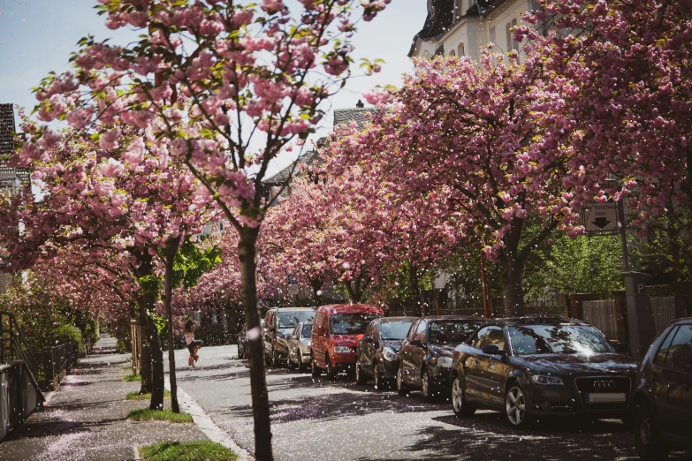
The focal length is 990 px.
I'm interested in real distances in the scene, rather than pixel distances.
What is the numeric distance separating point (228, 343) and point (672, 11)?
191 ft

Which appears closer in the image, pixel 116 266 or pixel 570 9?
pixel 570 9

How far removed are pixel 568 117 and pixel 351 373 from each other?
16.2 m

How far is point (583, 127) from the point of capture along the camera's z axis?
47.4ft

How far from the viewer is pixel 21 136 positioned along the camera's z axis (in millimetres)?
17656

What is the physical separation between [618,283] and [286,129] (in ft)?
73.0

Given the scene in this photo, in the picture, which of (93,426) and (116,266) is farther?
(116,266)

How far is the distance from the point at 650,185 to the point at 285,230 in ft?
103

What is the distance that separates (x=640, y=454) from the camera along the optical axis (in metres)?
9.87

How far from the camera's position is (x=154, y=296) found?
64.5 feet

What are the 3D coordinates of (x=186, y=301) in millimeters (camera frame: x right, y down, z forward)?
(-11690, 5228, 72438)

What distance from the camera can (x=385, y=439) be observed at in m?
13.0

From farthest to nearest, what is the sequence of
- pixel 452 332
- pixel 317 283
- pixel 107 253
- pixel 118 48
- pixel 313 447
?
pixel 317 283 > pixel 107 253 > pixel 452 332 > pixel 313 447 > pixel 118 48

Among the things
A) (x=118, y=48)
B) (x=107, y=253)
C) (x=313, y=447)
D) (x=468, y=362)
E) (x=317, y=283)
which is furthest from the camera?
(x=317, y=283)

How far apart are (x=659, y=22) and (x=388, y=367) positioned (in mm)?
11009

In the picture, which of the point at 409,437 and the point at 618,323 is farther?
the point at 618,323

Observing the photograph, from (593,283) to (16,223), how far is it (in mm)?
17465

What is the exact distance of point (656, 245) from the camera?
90.8 feet

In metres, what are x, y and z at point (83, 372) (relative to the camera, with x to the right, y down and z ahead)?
(-10.12, 5.47, 38.00)

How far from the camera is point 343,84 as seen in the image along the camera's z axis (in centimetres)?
919

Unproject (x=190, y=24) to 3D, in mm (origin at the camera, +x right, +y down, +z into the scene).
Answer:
(-1325, -1758, 8398)

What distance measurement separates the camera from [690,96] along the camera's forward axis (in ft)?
44.9

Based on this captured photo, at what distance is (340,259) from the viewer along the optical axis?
127 feet
